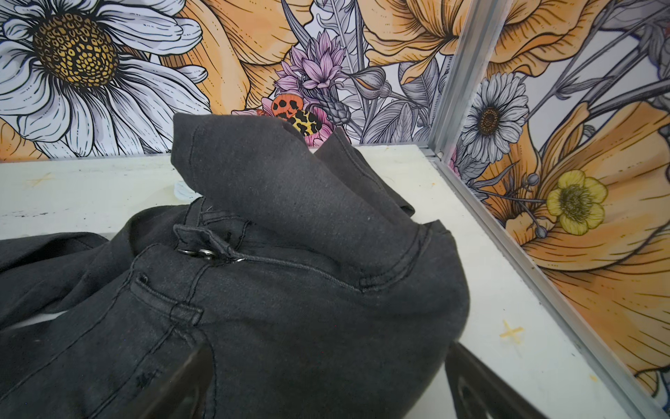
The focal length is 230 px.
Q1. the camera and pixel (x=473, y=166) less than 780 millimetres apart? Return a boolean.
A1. True

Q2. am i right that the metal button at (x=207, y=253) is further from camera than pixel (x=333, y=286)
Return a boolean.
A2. True

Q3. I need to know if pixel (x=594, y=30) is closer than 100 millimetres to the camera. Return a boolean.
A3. False

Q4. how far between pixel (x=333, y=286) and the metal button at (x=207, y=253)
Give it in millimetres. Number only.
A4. 108

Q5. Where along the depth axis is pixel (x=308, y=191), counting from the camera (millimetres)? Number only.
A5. 154

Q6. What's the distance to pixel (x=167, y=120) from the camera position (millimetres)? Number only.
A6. 388

